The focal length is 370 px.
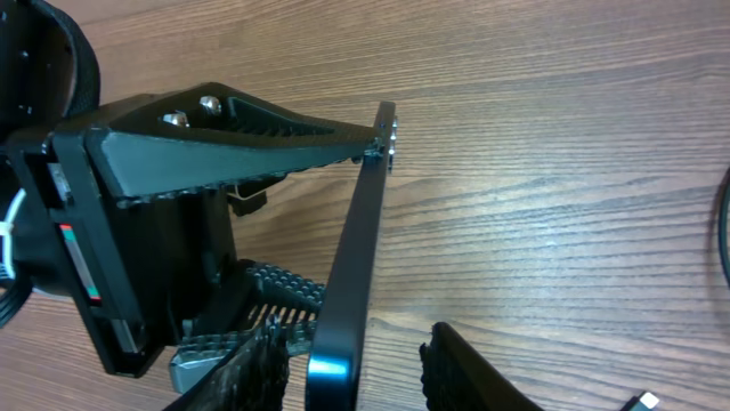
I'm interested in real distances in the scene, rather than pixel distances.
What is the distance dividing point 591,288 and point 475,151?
0.143 meters

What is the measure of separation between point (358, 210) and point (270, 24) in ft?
1.407

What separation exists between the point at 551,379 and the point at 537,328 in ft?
0.121

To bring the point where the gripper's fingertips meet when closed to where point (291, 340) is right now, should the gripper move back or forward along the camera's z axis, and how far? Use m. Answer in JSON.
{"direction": "forward", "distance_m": 0.052}

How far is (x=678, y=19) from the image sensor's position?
0.304m

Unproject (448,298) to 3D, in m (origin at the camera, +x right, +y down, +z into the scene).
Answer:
(0.073, 0.079, 0.309)

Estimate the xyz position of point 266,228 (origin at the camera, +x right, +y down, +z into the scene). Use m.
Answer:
(-0.097, 0.026, 0.379)

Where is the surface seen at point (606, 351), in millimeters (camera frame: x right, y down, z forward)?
(178, 107, 267)

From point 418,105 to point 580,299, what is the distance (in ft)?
0.711

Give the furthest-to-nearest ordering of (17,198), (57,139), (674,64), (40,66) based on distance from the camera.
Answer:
(674,64), (40,66), (17,198), (57,139)

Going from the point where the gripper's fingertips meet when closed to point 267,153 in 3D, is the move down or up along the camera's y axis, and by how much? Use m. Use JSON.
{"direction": "up", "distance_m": 0.050}

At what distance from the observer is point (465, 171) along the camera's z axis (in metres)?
0.330

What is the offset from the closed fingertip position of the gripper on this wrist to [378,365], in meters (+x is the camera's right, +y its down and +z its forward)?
(0.014, 0.103, 0.219)

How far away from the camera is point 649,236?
27.5 cm

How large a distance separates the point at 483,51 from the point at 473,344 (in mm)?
264

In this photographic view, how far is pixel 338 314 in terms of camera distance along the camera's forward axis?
0.061m

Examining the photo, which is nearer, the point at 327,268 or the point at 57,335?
the point at 327,268

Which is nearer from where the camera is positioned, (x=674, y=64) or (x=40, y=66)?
(x=40, y=66)

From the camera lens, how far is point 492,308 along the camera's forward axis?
0.975 feet

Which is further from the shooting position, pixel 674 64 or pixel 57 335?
pixel 57 335

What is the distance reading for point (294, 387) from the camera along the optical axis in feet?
1.086

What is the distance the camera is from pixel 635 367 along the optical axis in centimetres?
26.0

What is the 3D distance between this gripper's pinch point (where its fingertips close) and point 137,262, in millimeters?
80

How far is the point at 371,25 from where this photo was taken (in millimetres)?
397

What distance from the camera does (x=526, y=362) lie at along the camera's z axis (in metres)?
0.281

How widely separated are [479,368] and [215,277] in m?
0.140

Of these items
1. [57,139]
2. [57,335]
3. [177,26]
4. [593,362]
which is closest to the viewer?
[57,139]
